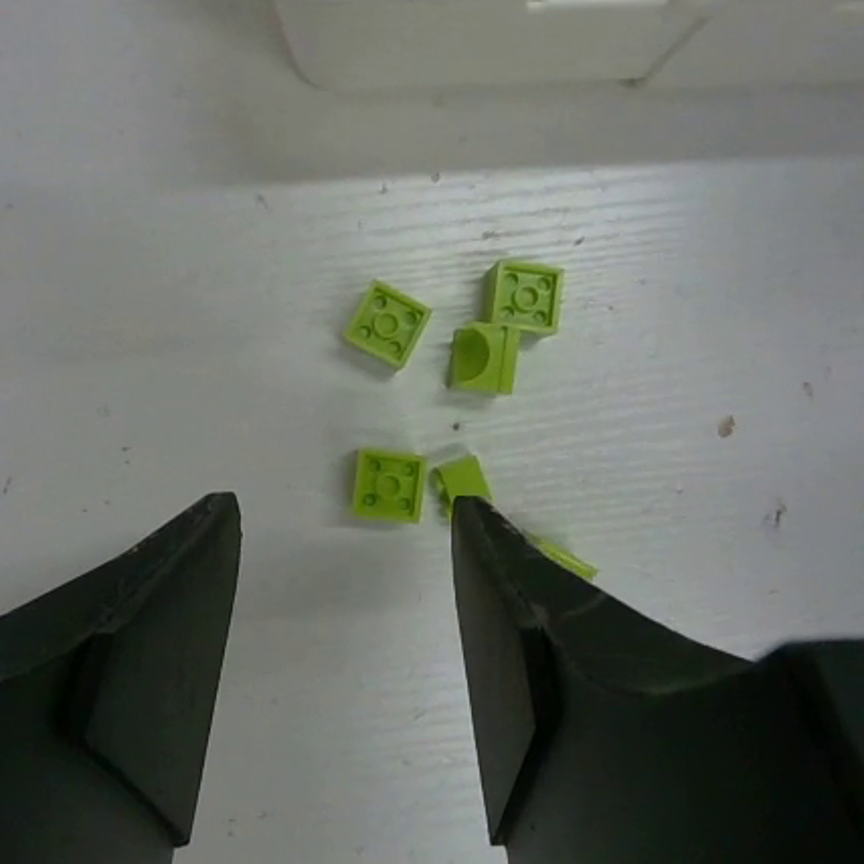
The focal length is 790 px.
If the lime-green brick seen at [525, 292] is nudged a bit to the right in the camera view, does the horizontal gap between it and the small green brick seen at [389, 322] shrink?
No.
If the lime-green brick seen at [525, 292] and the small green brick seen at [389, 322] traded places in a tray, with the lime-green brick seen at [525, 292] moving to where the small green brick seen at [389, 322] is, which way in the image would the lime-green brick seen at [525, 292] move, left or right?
Left.
